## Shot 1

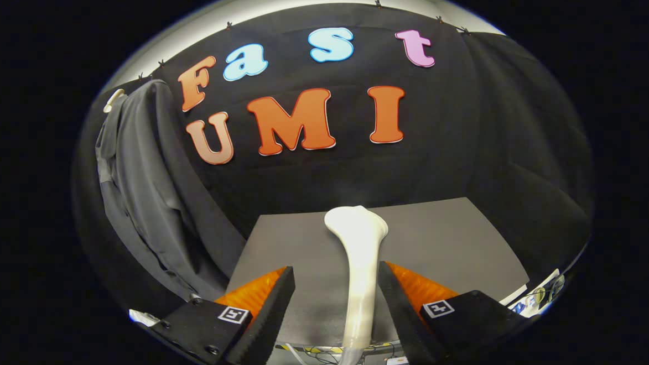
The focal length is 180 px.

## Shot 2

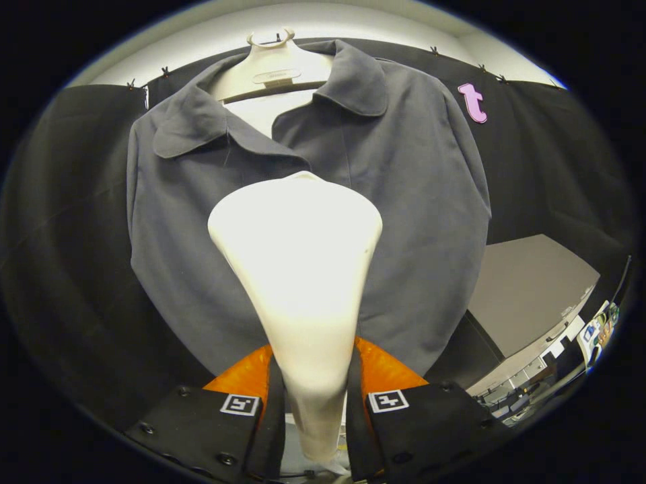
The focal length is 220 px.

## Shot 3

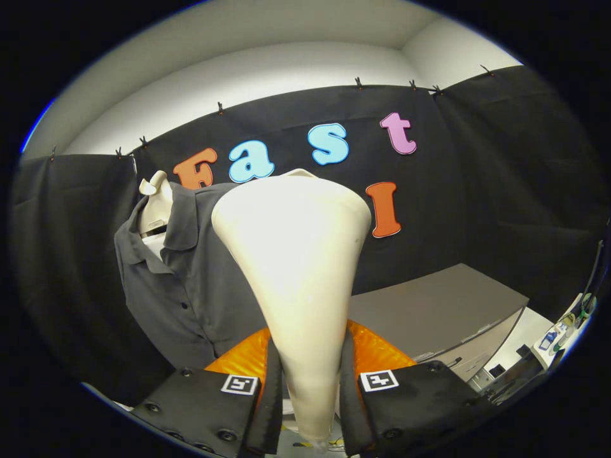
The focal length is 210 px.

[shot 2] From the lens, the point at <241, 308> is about 21.7 cm away.
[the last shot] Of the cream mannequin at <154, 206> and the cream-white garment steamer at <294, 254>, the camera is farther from the cream mannequin.
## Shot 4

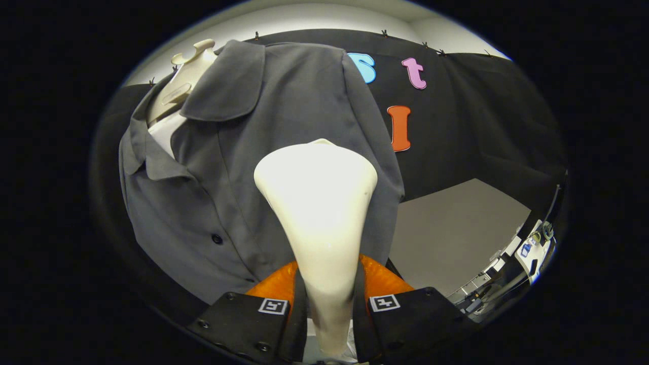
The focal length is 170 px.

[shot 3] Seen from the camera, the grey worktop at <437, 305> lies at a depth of 40.5 cm.
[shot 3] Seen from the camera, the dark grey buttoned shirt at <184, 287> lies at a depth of 36.0 cm.
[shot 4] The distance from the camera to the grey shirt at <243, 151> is 14.3 cm.
